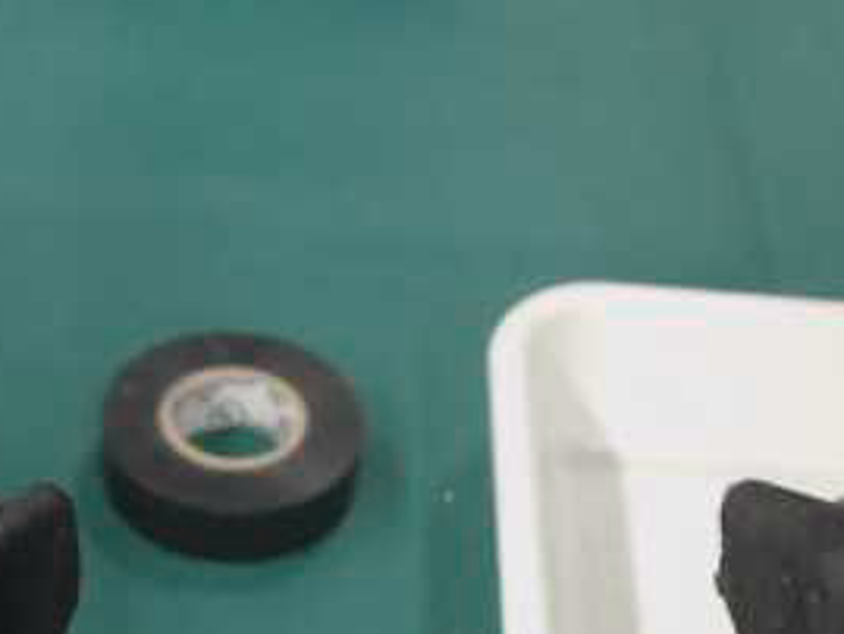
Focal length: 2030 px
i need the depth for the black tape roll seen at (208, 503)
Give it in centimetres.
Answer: 48.1
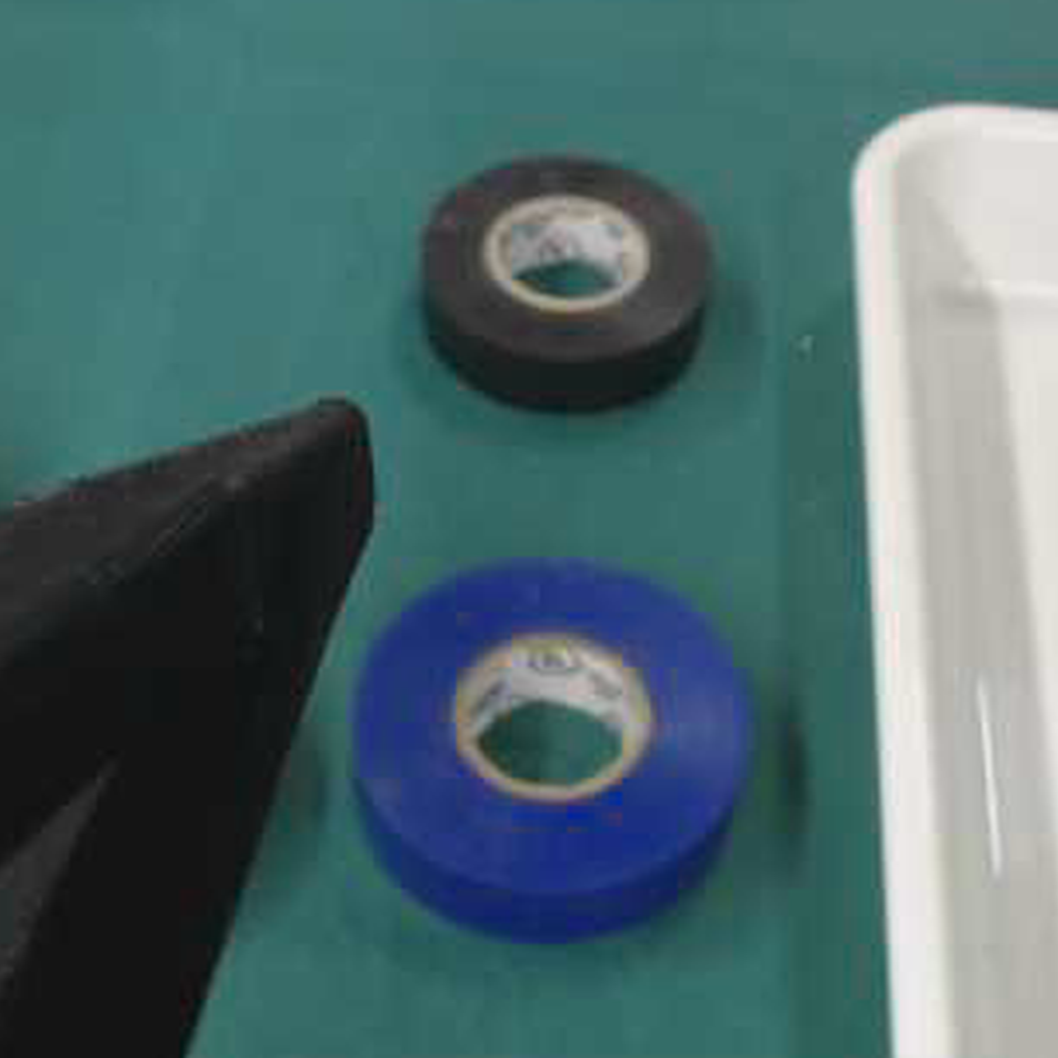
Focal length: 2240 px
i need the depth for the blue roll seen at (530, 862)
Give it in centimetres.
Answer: 39.2
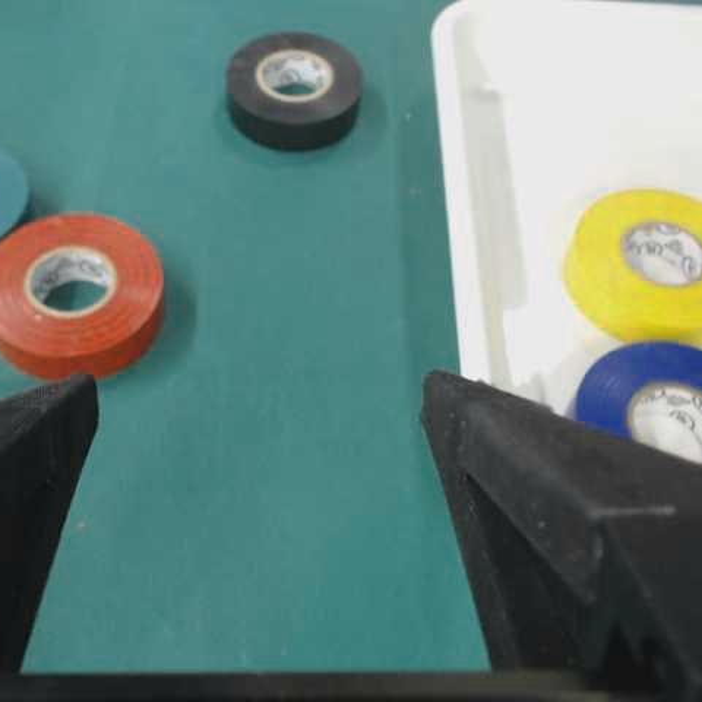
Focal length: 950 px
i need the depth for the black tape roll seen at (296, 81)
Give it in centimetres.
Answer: 46.8
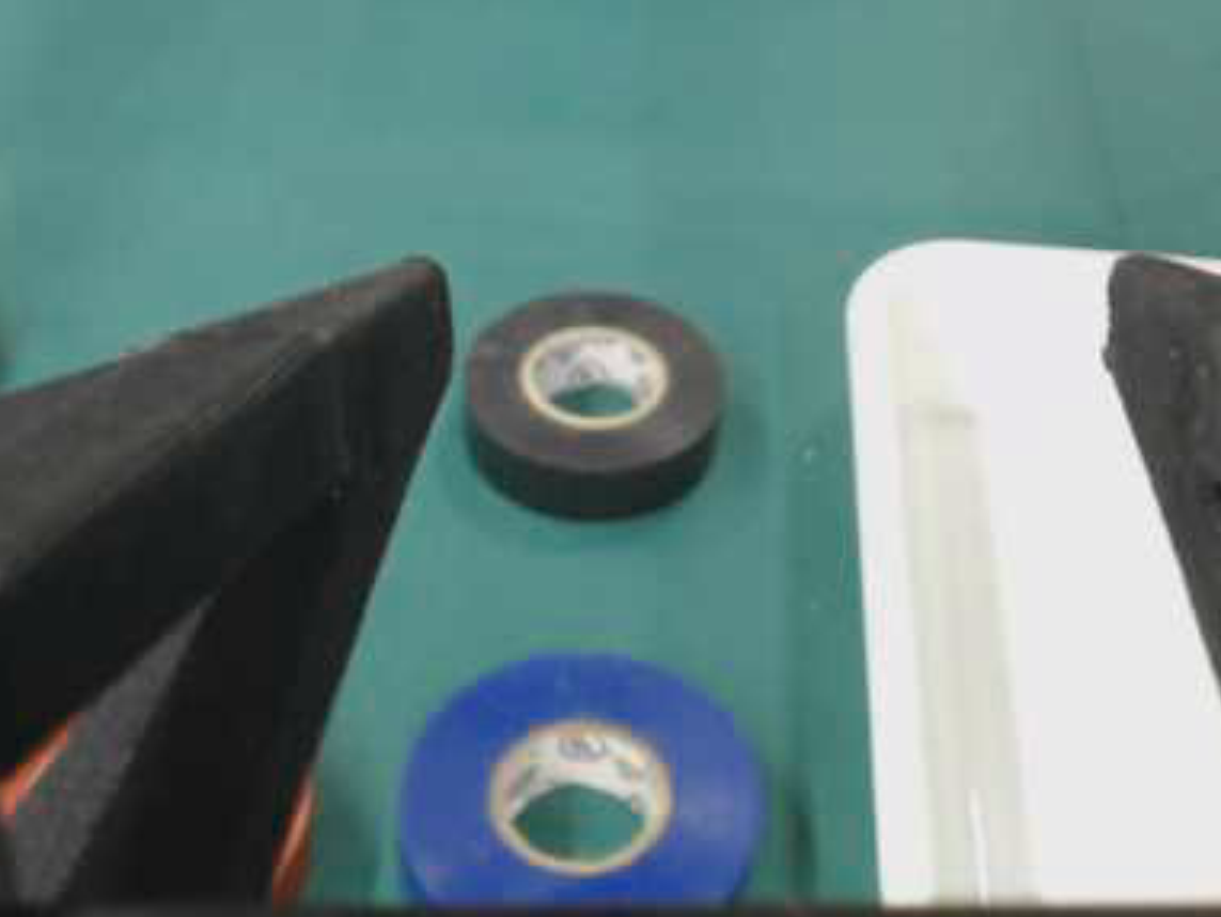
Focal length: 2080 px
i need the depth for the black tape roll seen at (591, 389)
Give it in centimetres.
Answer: 53.8
